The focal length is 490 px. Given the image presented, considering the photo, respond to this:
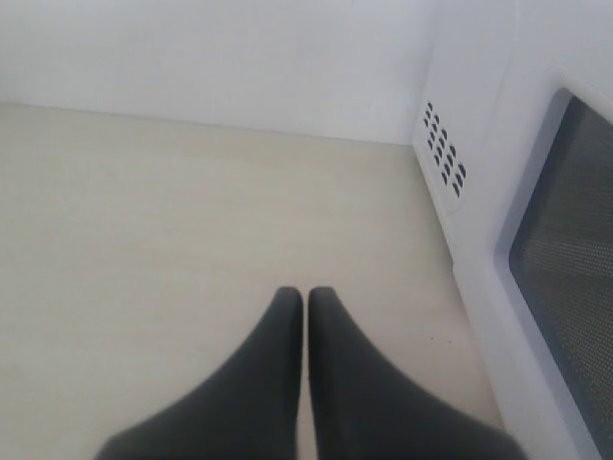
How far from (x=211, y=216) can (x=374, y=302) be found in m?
0.184

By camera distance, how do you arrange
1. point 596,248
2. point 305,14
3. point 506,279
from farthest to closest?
point 305,14
point 506,279
point 596,248

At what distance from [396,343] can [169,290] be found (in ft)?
0.596

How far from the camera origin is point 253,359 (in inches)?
3.20

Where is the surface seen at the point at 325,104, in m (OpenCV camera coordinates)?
(0.024, -0.162, 0.631)

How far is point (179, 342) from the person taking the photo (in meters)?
0.355

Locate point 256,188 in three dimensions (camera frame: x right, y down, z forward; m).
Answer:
(-0.055, -0.045, 0.542)

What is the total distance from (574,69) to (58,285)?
38.7 cm

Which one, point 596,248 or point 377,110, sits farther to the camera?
point 377,110

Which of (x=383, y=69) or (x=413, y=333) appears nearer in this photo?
(x=413, y=333)

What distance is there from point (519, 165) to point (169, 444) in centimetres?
33.6

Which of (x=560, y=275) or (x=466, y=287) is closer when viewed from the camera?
(x=560, y=275)

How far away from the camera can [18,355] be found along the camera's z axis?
0.333m

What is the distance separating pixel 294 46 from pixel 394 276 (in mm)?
315

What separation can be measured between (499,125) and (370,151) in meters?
0.289

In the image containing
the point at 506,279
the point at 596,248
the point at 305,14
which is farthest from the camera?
the point at 305,14

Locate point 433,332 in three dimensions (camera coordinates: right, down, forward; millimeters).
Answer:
(98, 79, 386)

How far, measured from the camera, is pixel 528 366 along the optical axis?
0.303 metres

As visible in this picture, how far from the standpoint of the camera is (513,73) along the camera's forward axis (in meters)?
0.354

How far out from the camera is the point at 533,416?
11.63 inches

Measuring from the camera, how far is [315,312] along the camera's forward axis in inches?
3.94

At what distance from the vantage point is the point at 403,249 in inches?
18.66

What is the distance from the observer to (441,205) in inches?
19.28
